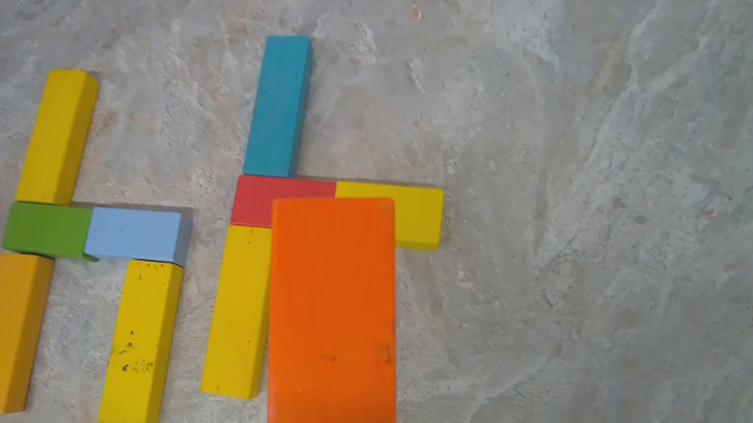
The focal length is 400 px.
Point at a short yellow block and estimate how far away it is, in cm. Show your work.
Pixel: (128, 407)
Edge pixels: (112, 340), (169, 350)
Size in pixels = sqrt((169 - 112)^2 + (350 - 340)^2) = 58 px
True size ≈ 3.3 cm
Depth = focal length * true size / size in pixels = 400 * 3.3 / 58 = 22.8 cm
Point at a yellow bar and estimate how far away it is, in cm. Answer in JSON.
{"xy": [238, 328], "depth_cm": 22.3}
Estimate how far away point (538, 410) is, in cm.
20.7
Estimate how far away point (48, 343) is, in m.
0.254
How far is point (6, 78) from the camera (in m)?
0.301
